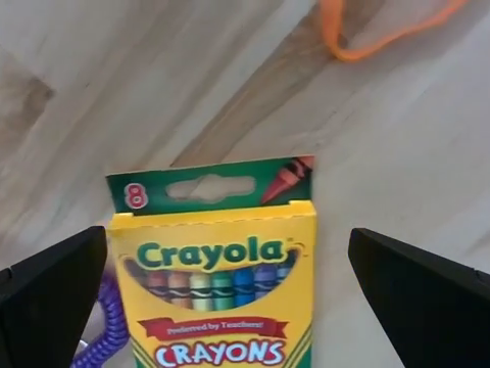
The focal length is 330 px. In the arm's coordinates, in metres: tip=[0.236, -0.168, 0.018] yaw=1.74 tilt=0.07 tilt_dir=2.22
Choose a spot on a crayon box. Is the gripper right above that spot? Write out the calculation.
Crayon box: at (214, 276)
Where the gripper would land: (224, 236)
Offset right in the picture: about -0.003 m
Offset up in the picture: about -0.017 m
Picture right, in the arm's axes = (cos(yaw), sin(yaw)) = (cos(1.74), sin(1.74)) = (-0.168, 0.986)
Picture up, in the arm's axes = (-sin(yaw), cos(yaw)) = (-0.986, -0.168)
Move = offset right * picture right + offset up * picture up = -0.003 * (-0.168, 0.986) + (-0.017) * (-0.986, -0.168) = (0.017, 0.000) m
Goal = tip + move = (0.236, -0.168) + (0.017, 0.000) = (0.253, -0.168) m
Length of the move = sqrt(0.017^2 + 0.000^2) = 0.017 m
Lined up (within 0.02 m)? 0.017 < 0.02, so yes
